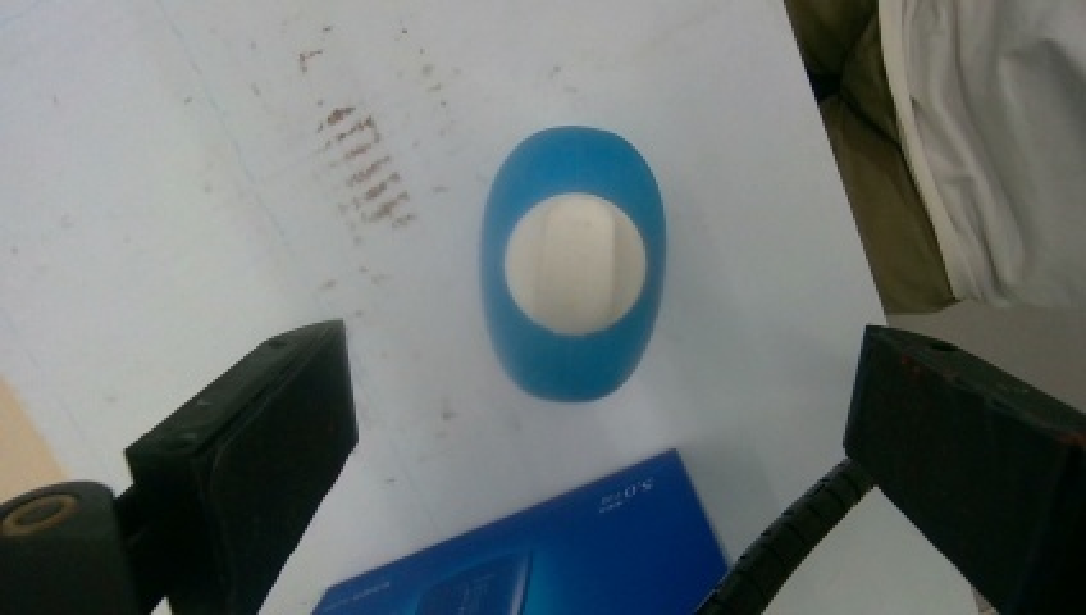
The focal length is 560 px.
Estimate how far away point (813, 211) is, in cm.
31.4
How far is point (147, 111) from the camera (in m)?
0.311
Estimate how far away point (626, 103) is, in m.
0.307
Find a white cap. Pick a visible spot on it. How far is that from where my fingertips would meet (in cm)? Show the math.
Where the fingertips would meet: pixel (590, 345), depth: about 11.4 cm
White cap: pixel (577, 265), depth: about 12.4 cm
Forward = object depth - fingertip depth = 12.4 - 11.4 = 1.0 cm
Right of the fingertips: about -0.2 cm
Down from the fingertips: about -1.7 cm
Straight-line distance = sqrt(forward^2 + right^2 + down^2) = sqrt(1.0^2 + (-0.2)^2 + (-1.7)^2) = 2.0 cm
